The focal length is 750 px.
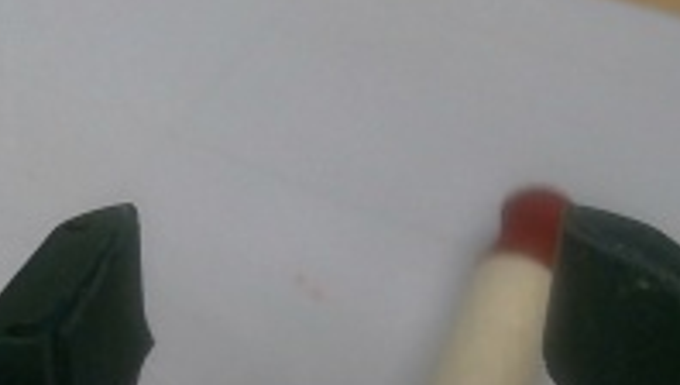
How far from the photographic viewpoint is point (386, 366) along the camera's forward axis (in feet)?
0.62

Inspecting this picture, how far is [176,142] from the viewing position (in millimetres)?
234

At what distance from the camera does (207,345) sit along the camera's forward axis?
0.19 meters

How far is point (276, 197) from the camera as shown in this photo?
22.2 centimetres

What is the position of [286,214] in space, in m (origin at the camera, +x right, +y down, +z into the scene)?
(-0.016, 0.007, 0.219)

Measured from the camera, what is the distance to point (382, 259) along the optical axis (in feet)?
0.69

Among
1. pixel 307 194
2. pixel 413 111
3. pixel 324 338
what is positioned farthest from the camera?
pixel 413 111

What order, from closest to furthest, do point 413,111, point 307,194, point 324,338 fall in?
point 324,338 < point 307,194 < point 413,111

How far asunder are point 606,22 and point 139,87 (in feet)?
0.59

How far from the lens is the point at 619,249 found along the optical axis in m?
0.09

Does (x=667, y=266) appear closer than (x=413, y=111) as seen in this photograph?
Yes

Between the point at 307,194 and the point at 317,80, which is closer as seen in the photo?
the point at 307,194

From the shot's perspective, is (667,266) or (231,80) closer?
(667,266)

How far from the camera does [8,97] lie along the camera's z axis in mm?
242

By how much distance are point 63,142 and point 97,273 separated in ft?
0.53

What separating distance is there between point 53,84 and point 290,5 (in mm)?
95

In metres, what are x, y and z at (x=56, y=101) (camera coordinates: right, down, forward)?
(-0.094, -0.030, 0.242)

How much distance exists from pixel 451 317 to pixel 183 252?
7.5 cm

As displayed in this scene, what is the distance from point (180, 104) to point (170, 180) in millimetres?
34

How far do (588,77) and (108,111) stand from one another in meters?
0.17

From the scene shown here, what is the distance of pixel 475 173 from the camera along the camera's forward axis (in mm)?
237

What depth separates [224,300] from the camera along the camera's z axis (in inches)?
7.72

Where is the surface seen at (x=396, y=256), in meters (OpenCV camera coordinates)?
(0.015, 0.018, 0.212)
